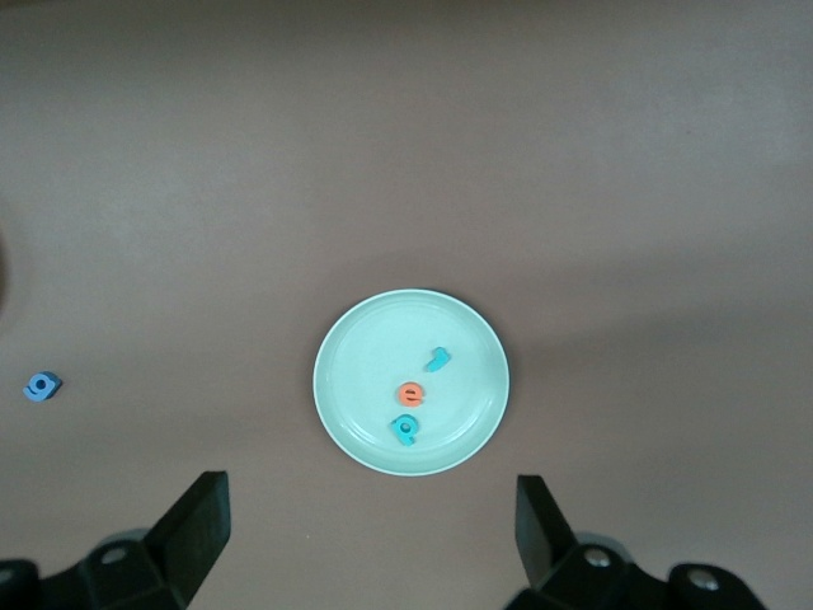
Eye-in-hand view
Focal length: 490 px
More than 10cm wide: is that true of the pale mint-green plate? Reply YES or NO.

YES

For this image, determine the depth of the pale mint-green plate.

around 51.0cm

